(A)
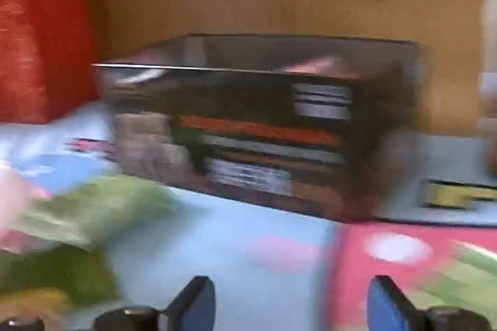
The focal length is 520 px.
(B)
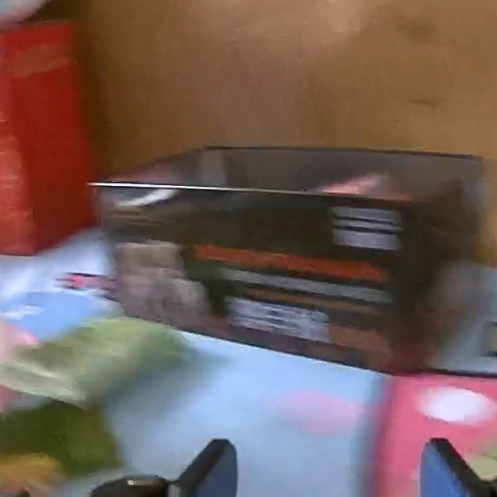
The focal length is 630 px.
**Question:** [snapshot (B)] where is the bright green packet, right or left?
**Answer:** left

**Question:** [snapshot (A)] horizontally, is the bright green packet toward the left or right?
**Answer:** left

